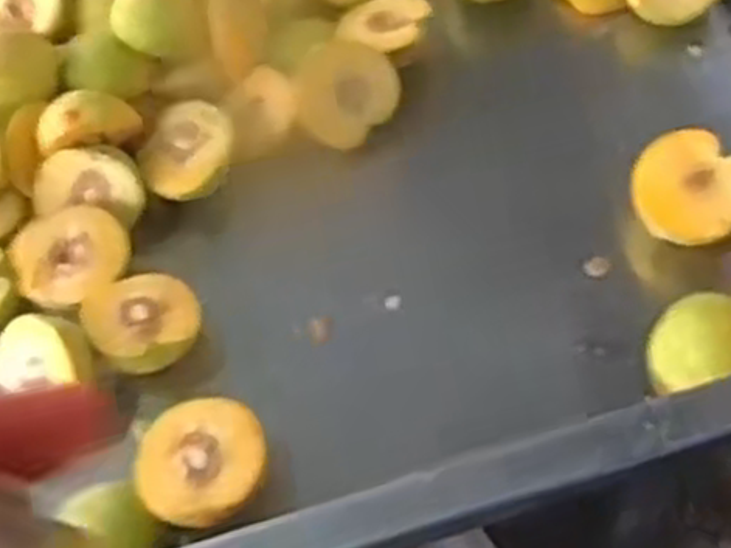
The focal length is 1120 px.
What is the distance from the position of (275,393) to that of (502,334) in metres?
0.123

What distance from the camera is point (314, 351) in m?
0.611

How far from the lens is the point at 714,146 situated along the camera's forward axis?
0.596 meters

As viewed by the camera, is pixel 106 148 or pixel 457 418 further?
pixel 106 148

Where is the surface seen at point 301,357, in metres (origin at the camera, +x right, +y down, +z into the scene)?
(-0.033, 0.043, 0.611)

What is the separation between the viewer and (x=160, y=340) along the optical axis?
1.945ft

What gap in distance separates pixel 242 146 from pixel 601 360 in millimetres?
250

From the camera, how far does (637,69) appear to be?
2.369 feet

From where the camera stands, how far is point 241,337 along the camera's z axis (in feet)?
2.056

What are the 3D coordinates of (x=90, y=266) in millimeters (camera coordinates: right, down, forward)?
(-150, -6, 630)

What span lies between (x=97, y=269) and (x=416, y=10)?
257 millimetres

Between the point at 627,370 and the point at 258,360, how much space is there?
19.6cm

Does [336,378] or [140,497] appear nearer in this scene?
[140,497]

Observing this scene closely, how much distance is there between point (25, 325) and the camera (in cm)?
59.1

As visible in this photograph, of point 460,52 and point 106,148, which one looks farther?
point 460,52

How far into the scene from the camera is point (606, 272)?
610mm

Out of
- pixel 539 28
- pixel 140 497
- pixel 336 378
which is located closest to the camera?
pixel 140 497

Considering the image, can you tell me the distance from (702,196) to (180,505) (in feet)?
1.009

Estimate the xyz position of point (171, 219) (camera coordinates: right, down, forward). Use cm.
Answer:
(-11.9, -3.5, 70.4)

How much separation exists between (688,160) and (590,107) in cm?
13.1

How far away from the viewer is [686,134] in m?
0.604

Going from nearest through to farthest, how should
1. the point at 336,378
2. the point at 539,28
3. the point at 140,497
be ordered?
the point at 140,497
the point at 336,378
the point at 539,28

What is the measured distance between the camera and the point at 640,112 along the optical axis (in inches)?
27.43
